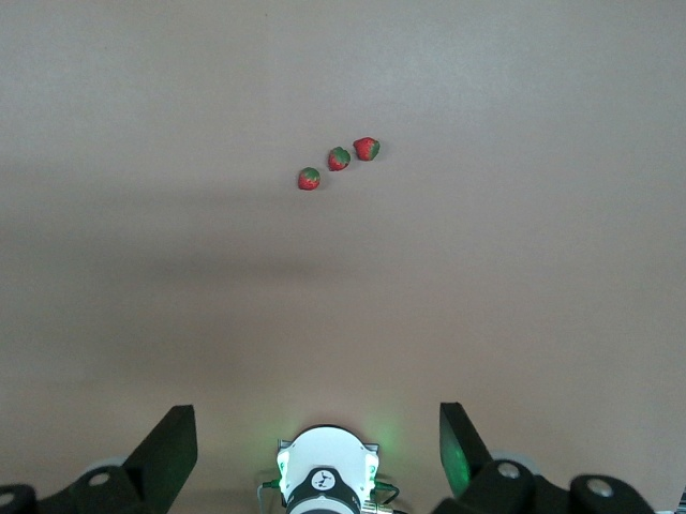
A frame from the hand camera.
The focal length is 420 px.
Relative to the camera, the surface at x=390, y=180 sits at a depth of 620 mm.
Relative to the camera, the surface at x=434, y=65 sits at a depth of 566 mm.
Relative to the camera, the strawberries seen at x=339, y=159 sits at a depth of 596 mm.
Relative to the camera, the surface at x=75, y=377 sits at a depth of 745 mm.
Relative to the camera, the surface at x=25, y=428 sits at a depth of 785 mm.
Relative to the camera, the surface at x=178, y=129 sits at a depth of 601 mm.
